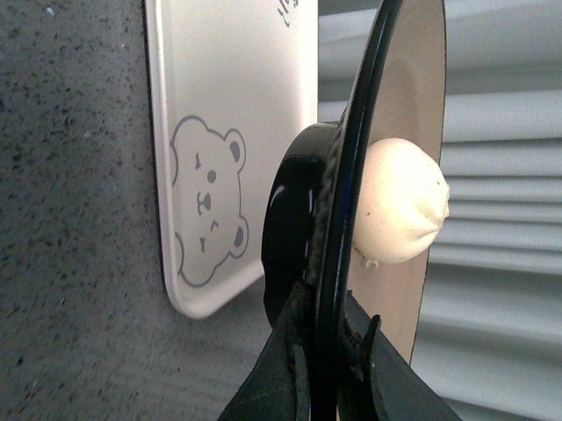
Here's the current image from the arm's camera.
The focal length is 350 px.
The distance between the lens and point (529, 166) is 374 millimetres.
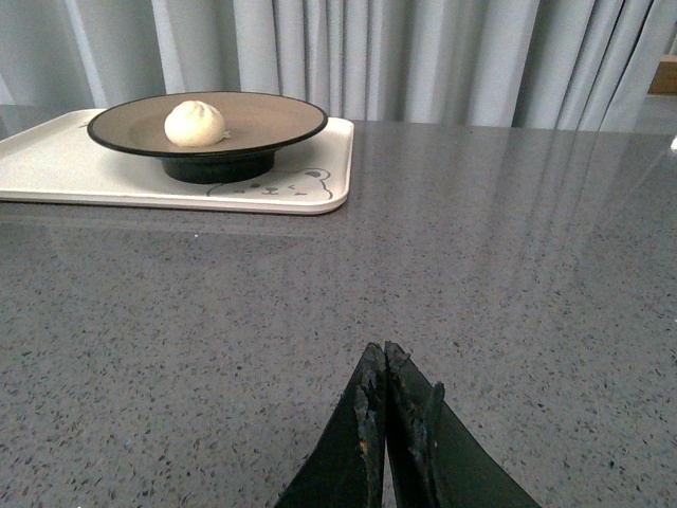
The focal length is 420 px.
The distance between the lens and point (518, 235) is 336 millimetres.
